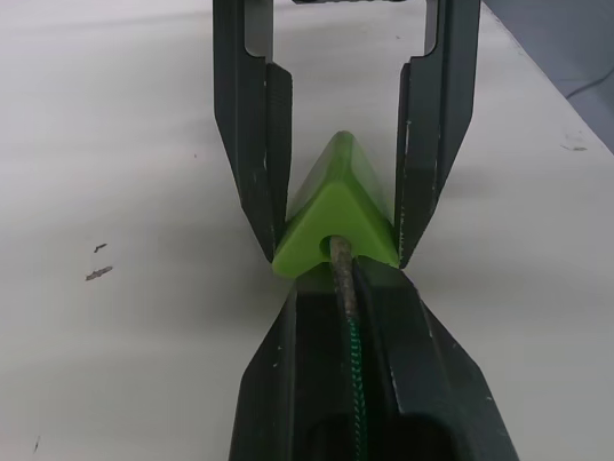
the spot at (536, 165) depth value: 147 mm
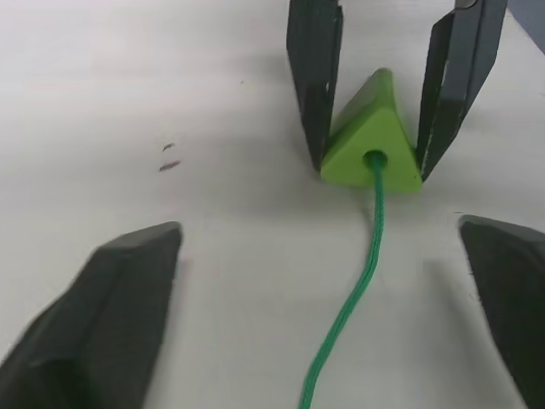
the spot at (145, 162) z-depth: 142 mm
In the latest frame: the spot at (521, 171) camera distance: 136 mm
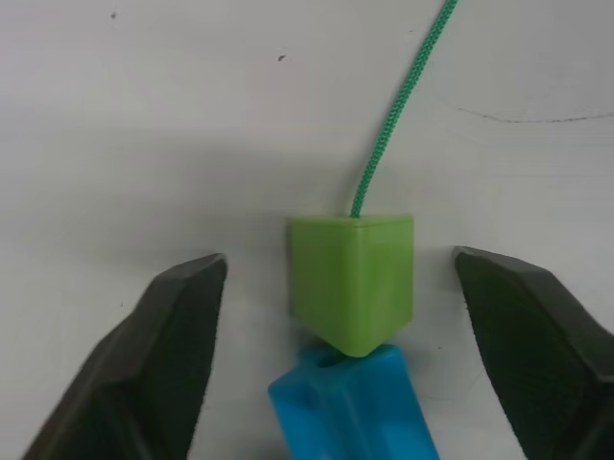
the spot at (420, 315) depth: 104 mm
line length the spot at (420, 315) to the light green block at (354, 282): 33 mm
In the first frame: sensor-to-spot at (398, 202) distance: 109 mm
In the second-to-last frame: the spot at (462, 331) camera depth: 101 mm
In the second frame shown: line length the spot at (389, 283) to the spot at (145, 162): 91 mm
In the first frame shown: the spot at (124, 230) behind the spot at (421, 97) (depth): 37 mm
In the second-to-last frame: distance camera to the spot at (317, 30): 115 mm
